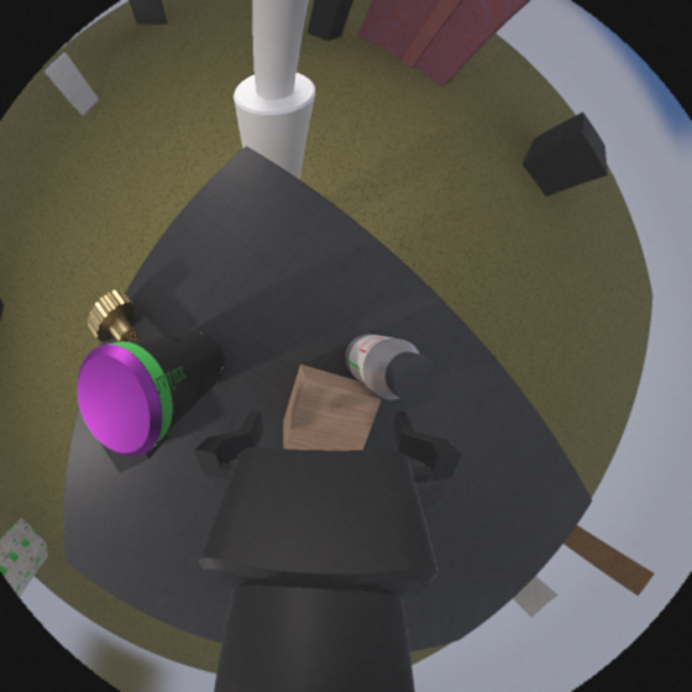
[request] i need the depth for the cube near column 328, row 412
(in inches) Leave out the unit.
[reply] 7.0
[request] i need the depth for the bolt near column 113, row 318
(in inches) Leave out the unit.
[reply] 6.0
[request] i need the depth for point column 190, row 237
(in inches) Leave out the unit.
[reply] 7.5
